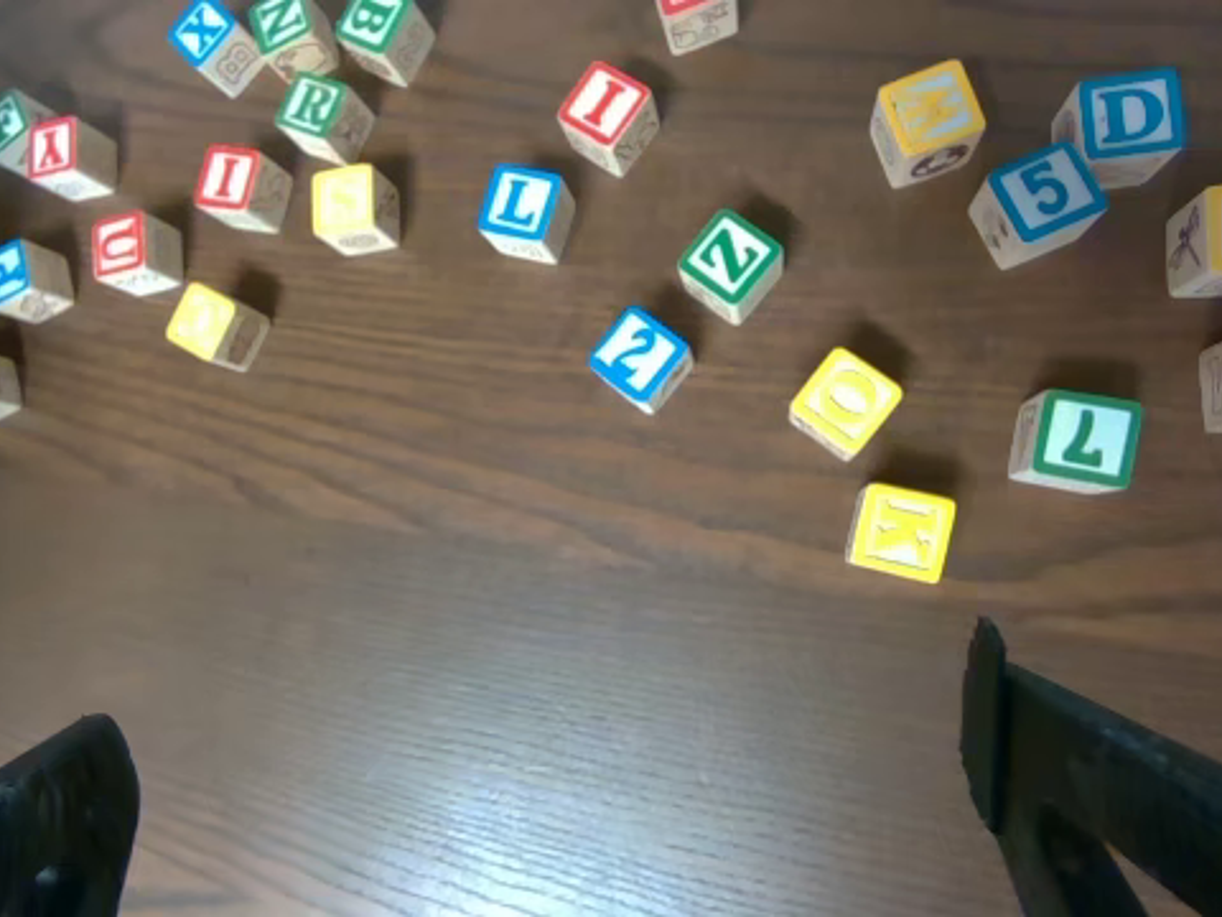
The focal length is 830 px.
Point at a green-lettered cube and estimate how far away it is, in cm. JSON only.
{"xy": [1075, 444], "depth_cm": 28.1}
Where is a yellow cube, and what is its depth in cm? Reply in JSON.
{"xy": [899, 536], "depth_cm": 29.3}
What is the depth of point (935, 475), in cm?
32.0
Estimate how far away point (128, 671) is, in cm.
41.4
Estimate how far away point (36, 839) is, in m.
0.078
